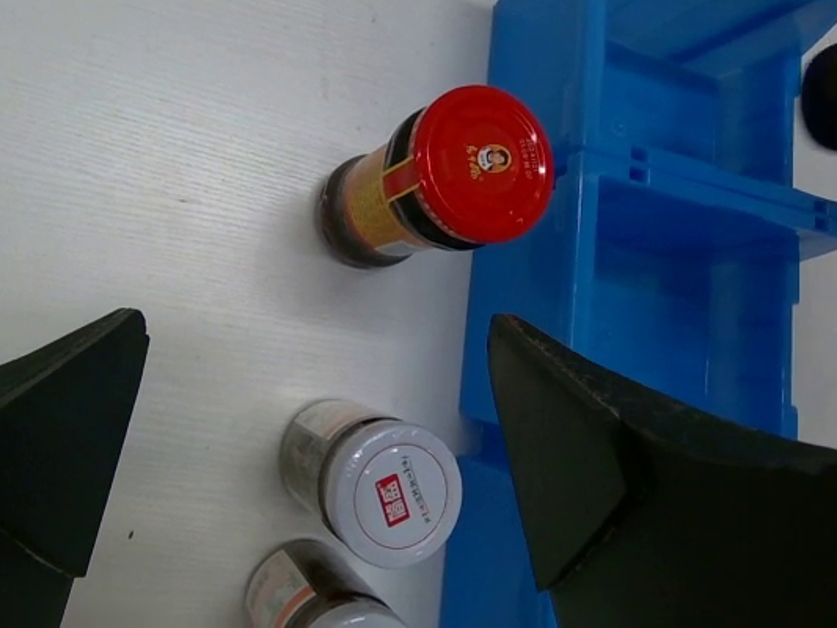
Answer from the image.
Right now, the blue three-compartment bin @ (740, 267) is 41.6 centimeters from the gripper tips.
